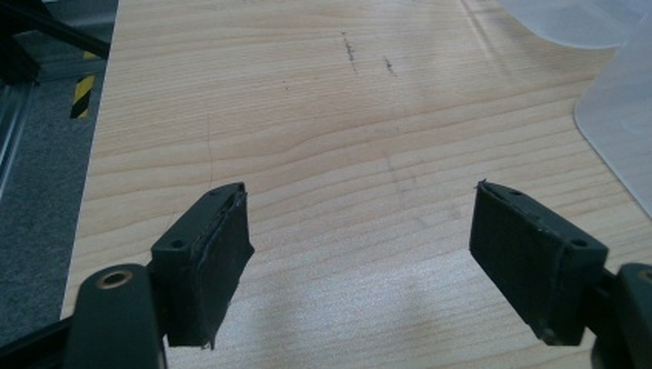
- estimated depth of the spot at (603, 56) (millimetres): 193
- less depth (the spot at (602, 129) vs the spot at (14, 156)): spot at (602, 129)
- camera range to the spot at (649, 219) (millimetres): 138
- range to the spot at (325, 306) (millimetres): 122
